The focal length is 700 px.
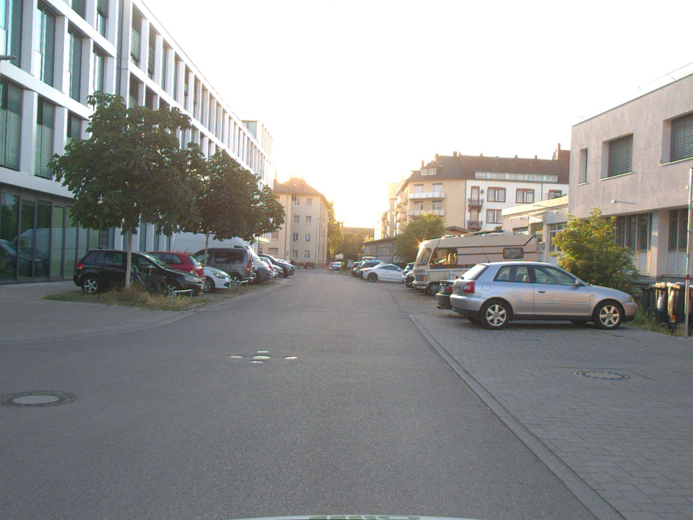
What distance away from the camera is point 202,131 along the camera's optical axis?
52.7 m

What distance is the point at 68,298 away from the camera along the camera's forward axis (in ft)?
63.8

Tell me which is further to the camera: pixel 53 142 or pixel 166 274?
pixel 53 142

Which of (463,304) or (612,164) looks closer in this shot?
(463,304)

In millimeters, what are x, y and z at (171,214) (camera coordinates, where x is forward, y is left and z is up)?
(19706, 4963, 1227)

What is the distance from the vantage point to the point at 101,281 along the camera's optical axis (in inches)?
883

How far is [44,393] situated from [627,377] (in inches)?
284

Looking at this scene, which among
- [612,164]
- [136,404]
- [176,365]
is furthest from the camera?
[612,164]

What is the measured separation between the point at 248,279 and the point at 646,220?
18.2 metres

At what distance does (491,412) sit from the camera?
706cm

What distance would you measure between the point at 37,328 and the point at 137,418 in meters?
8.66

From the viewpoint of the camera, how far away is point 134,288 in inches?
798

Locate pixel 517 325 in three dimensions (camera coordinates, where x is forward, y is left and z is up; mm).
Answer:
(15722, -3818, -1395)

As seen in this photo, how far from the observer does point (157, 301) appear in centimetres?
1973

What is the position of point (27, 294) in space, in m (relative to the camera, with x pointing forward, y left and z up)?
(20.28, 9.36, -0.95)

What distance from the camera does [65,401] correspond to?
7.04m

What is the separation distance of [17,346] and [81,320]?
13.0 ft

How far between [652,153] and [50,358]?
26.6 meters

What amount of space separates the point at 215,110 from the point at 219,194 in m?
29.6

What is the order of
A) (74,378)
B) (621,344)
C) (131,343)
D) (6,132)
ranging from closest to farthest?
(74,378) < (131,343) < (621,344) < (6,132)

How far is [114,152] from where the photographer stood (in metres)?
18.7

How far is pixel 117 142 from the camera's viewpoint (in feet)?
62.3

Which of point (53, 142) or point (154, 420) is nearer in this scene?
point (154, 420)
